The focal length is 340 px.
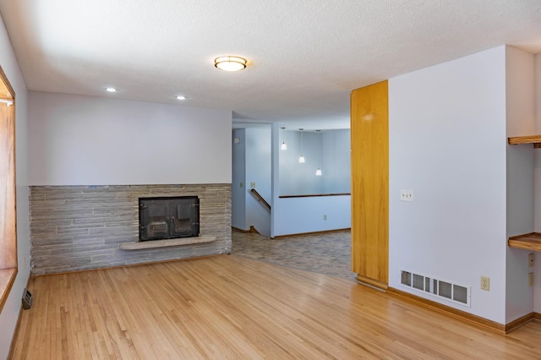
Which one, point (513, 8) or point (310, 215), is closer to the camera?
point (513, 8)

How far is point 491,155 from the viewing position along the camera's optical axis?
2879 mm

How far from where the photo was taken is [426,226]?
3.41 metres

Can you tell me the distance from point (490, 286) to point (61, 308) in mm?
3974

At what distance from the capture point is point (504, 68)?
2795 millimetres

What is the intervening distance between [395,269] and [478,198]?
3.95 feet

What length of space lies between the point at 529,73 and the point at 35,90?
5.53 m

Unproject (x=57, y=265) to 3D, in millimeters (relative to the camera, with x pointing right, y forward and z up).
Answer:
(-2850, 4508, -1146)

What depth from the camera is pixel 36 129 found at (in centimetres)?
441

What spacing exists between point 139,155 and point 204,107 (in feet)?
4.19

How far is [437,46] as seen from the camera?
2.80 meters

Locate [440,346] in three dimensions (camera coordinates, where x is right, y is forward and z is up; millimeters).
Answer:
(1303, 2582, -1271)

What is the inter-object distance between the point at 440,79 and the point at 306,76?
1333 mm

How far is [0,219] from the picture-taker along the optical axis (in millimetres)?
2779

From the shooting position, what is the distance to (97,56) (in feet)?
10.0

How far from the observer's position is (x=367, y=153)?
4078 millimetres

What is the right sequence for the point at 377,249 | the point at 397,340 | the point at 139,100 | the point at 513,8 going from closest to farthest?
the point at 513,8
the point at 397,340
the point at 377,249
the point at 139,100

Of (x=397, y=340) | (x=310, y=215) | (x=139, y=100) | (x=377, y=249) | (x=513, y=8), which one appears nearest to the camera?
(x=513, y=8)

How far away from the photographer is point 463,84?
3.07 m

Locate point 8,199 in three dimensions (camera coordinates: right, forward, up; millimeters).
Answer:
(-2185, 2811, -158)

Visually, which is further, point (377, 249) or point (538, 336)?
point (377, 249)

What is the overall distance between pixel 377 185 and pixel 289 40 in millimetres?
2041

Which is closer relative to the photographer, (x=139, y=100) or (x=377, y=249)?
(x=377, y=249)
